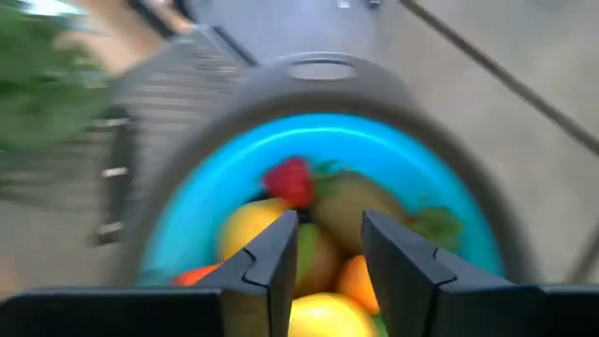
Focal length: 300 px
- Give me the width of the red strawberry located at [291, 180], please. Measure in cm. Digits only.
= 2.9
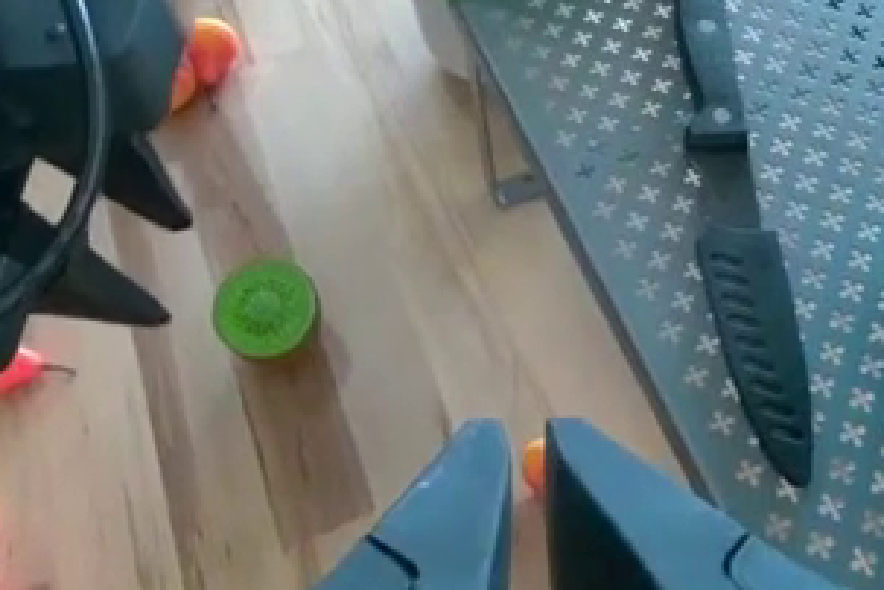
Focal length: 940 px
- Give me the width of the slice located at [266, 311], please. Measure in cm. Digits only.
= 5.0
